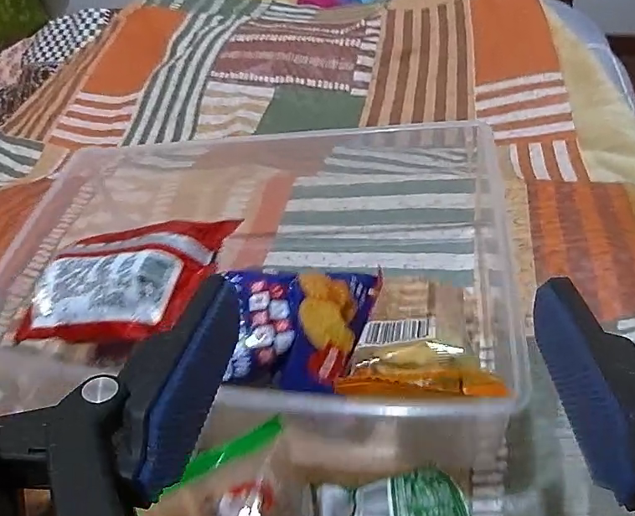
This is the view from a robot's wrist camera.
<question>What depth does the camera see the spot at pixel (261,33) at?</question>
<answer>It's 62.9 centimetres away.</answer>
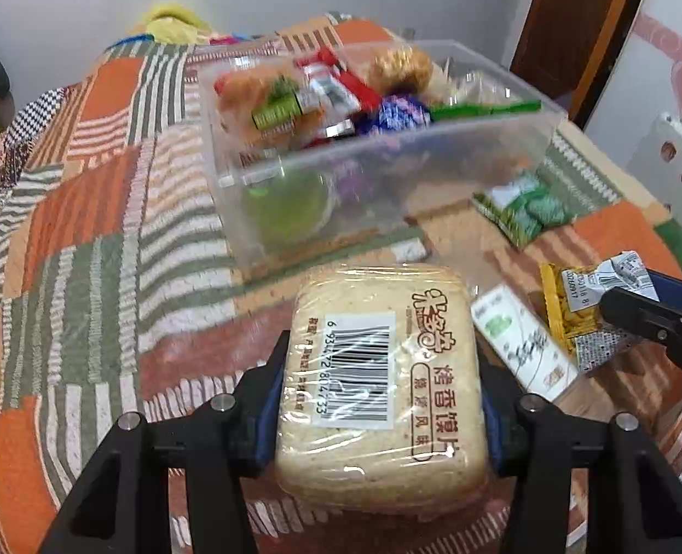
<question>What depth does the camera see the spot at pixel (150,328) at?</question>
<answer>It's 18.9 centimetres away.</answer>
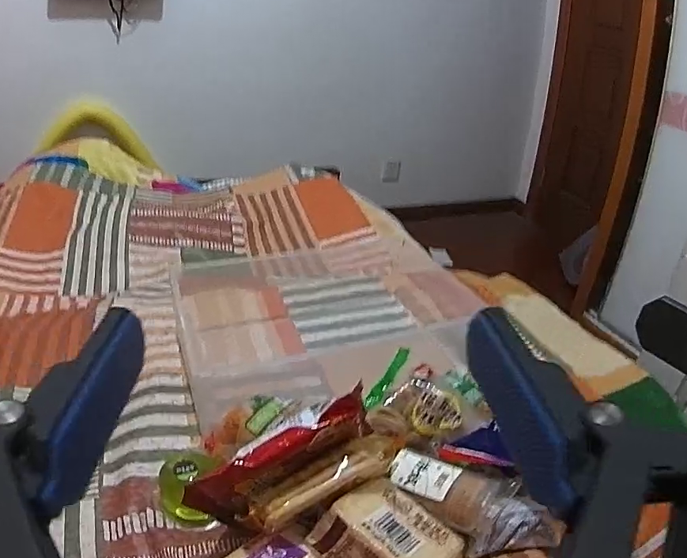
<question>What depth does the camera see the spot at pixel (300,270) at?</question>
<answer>It's 55.4 centimetres away.</answer>
